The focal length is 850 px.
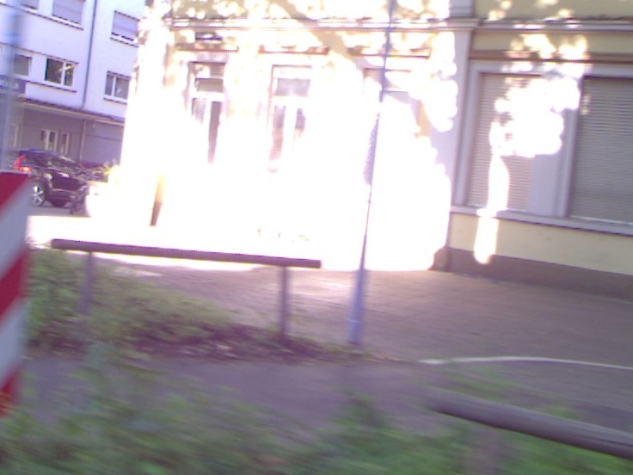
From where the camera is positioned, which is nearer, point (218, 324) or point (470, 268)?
point (218, 324)

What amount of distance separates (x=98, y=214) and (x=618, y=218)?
11.8 metres

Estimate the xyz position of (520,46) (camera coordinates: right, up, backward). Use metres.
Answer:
(3.79, 3.44, -16.12)

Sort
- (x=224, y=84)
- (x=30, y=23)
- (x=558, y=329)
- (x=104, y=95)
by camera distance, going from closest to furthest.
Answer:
(x=558, y=329) → (x=224, y=84) → (x=30, y=23) → (x=104, y=95)

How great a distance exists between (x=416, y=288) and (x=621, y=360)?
15.4ft

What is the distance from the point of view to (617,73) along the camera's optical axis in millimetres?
15402

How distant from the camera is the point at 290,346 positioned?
7264mm

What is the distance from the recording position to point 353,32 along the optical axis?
17729mm

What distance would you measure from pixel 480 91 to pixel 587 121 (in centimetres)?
207

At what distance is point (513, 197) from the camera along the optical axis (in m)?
16.5

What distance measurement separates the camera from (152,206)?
19.8 metres

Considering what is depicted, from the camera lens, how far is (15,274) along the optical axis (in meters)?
3.43

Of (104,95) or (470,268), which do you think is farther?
(104,95)

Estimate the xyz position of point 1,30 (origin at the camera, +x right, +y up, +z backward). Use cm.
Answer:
(-1276, 805, -3305)

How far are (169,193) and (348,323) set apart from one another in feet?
37.2

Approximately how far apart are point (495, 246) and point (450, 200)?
1.20m

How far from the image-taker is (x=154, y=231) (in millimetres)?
19051

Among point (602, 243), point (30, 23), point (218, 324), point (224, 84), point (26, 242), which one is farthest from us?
point (30, 23)

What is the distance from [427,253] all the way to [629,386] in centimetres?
892

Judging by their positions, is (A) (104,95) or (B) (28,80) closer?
(B) (28,80)

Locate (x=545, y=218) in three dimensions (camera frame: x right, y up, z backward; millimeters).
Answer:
(4140, 348, -15878)

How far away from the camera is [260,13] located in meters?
18.8

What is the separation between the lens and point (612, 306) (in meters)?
14.3
